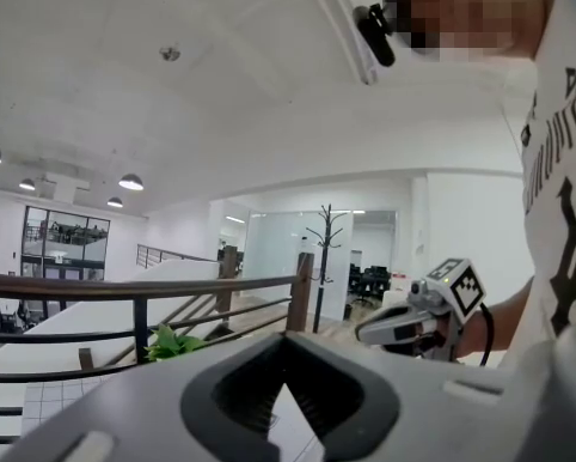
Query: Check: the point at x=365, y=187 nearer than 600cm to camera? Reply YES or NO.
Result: YES.
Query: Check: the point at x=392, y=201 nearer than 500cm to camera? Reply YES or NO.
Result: YES.
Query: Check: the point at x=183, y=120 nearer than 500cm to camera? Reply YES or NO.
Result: YES.
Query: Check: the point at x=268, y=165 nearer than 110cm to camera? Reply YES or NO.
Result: NO.
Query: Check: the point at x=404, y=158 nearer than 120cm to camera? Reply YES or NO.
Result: NO.
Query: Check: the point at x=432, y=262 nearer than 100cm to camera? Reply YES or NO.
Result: NO.
